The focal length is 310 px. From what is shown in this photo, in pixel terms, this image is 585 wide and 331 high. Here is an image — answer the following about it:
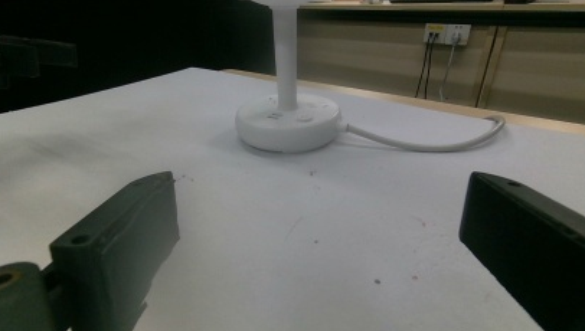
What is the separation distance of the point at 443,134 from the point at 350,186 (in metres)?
0.15

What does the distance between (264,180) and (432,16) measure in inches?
53.07

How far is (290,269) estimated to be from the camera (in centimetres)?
18.8

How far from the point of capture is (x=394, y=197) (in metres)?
0.25

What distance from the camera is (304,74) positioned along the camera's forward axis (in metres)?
1.75

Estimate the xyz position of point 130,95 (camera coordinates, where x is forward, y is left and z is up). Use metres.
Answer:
(0.514, 0.269, 0.116)

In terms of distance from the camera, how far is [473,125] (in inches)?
14.19

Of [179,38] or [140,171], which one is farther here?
[179,38]

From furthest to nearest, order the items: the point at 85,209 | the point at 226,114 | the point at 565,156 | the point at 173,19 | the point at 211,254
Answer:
the point at 173,19
the point at 226,114
the point at 565,156
the point at 85,209
the point at 211,254

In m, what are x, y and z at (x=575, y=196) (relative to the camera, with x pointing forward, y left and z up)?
(0.240, -0.216, -0.024)

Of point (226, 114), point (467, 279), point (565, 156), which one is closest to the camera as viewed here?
point (467, 279)

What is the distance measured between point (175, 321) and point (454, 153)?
0.28 meters

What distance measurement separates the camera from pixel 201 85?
0.55 meters

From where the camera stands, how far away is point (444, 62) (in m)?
1.35

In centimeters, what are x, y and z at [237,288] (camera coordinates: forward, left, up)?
(17.8, 3.2, -7.0)

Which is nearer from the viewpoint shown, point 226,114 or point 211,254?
point 211,254

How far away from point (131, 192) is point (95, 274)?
2.4 cm

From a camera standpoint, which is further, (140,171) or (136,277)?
(140,171)

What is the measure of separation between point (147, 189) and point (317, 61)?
1702 mm

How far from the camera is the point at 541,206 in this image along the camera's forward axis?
72 mm

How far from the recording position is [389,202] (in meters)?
0.24

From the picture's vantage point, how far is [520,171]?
0.27 m

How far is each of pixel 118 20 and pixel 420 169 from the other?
2.818 feet
